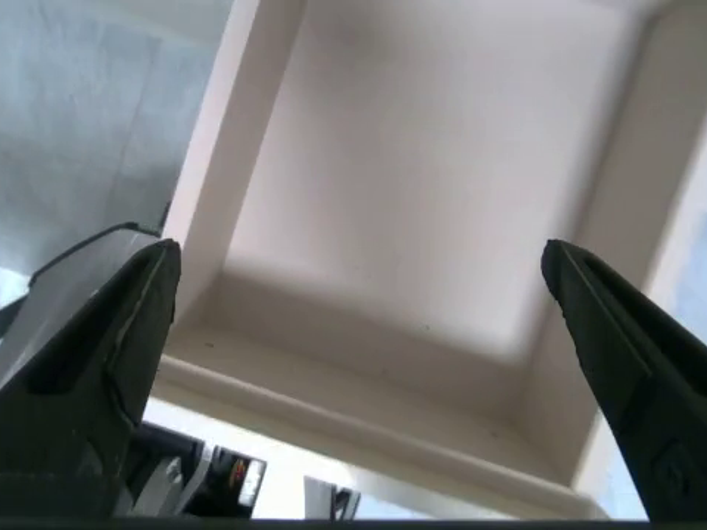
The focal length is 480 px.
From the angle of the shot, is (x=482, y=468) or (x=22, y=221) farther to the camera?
(x=22, y=221)

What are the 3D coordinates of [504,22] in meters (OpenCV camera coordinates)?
(0.142, -0.228, 0.457)

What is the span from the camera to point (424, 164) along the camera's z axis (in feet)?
1.60

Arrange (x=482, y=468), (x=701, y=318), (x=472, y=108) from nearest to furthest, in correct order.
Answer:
(x=482, y=468)
(x=472, y=108)
(x=701, y=318)

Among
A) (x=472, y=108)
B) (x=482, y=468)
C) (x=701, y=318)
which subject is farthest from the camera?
(x=701, y=318)

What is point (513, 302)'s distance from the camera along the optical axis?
0.49 meters

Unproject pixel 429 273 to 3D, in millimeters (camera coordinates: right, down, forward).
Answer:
(76, 9, 489)

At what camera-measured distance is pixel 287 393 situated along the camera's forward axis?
1.171 ft

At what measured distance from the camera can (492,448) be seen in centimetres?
39.8

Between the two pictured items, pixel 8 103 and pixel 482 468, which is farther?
pixel 8 103

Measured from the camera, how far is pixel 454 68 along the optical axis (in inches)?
18.52

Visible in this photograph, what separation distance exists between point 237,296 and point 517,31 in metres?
0.37

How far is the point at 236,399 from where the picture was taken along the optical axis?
0.34 meters

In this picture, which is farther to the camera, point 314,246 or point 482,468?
point 314,246

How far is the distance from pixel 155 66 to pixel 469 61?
2.024 ft

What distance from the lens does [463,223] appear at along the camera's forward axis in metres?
0.49

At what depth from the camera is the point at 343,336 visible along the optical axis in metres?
0.49

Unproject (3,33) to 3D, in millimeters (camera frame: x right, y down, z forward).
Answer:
(-642, -427, 840)

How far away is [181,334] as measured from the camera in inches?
15.82

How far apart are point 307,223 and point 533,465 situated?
0.29m

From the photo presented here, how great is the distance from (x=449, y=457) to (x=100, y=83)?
0.86m

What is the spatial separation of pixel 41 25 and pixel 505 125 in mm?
855

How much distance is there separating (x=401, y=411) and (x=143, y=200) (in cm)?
65.7
